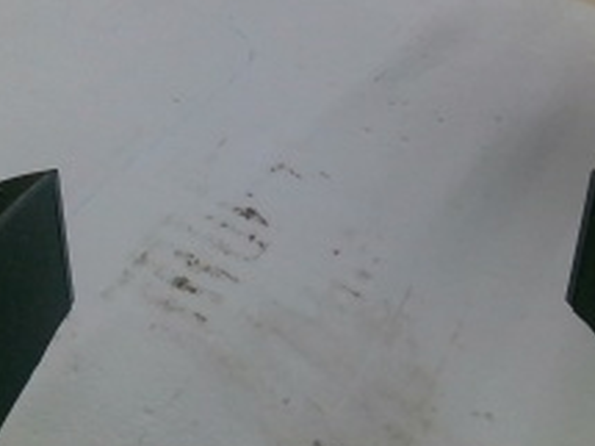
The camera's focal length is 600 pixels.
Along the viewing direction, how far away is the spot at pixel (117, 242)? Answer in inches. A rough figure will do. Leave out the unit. 10
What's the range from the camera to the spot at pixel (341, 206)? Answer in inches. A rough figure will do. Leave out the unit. 11
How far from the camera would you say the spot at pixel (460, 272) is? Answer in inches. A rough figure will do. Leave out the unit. 10
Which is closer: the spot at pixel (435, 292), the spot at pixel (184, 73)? spot at pixel (435, 292)
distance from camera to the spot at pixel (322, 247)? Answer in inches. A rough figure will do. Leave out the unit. 10
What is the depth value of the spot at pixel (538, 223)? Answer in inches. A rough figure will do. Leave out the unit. 11
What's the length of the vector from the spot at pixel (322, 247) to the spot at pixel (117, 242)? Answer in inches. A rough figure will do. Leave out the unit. 3
